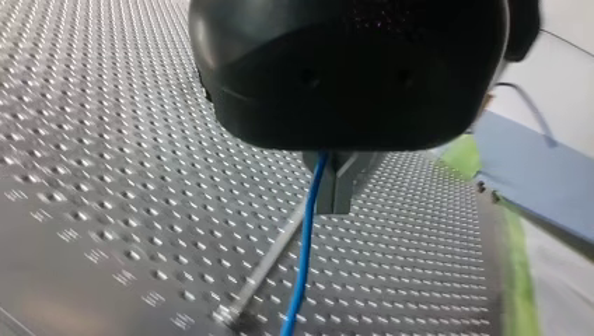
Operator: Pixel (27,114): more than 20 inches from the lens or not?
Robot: no
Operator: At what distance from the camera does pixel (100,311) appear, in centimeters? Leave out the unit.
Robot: 20.4
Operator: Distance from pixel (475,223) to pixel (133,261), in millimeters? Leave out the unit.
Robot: 478
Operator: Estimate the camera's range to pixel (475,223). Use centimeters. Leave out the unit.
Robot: 58.4
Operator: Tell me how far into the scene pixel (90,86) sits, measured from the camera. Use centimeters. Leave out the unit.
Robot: 38.4
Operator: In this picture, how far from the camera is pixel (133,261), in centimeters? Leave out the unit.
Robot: 23.9
